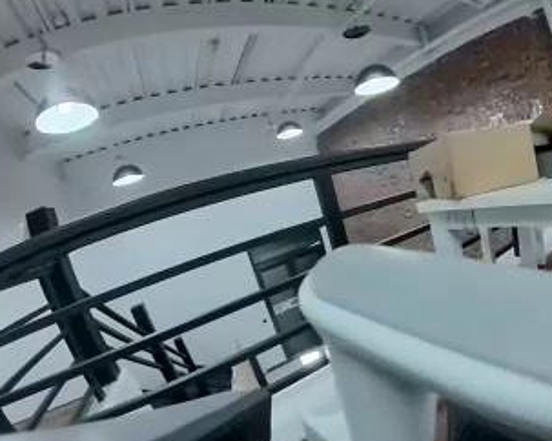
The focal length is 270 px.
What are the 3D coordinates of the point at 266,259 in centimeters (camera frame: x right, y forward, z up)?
(-22.8, 650.1, -90.7)

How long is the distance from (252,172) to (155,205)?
314 mm

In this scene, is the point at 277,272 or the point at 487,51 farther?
the point at 277,272

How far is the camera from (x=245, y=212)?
6172mm

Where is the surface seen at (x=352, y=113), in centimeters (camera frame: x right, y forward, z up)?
(146.2, 533.4, 220.3)

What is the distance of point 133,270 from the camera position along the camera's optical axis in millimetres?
5391

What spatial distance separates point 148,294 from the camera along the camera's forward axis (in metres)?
5.456

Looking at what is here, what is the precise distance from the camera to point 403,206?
4.555m

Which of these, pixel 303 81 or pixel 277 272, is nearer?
pixel 303 81

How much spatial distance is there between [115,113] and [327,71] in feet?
11.382

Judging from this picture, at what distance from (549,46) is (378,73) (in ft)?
6.327

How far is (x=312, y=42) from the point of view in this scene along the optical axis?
3647 mm

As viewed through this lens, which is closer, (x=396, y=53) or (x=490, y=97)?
(x=490, y=97)

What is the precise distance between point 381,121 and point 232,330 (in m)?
5.296

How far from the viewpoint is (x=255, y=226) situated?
246.01 inches

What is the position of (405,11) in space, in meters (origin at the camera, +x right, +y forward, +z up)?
(1.505, 2.968, 2.843)

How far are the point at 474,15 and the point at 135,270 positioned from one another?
688.6 cm

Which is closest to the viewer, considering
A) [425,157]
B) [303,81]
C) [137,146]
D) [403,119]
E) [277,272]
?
[425,157]

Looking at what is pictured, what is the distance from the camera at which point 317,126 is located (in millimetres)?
6529

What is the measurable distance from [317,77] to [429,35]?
211.5cm

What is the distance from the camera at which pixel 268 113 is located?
247.16 inches

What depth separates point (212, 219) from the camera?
19.494 ft

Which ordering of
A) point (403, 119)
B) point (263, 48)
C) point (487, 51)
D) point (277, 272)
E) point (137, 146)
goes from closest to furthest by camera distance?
1. point (487, 51)
2. point (263, 48)
3. point (403, 119)
4. point (137, 146)
5. point (277, 272)
